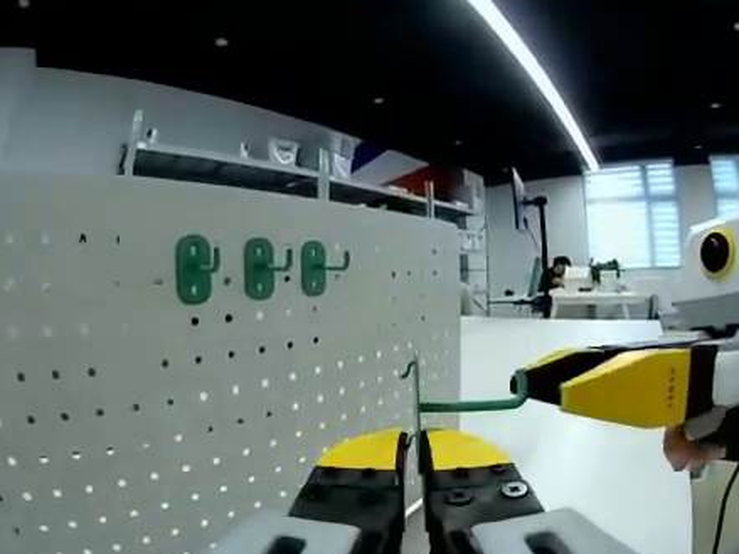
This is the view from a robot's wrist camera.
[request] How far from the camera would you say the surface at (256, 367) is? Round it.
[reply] 0.25 m.
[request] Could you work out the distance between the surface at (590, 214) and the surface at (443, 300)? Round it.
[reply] 5.79 m.
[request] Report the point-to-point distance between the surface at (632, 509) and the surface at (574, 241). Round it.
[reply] 5.68 m.
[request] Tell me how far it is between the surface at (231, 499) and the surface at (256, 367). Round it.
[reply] 0.11 m.
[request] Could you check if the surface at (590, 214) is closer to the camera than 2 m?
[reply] No.
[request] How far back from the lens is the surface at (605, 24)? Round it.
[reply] 1.85 m.
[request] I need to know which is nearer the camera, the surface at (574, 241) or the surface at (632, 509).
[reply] The surface at (632, 509).
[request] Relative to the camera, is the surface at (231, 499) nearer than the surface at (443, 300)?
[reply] Yes.
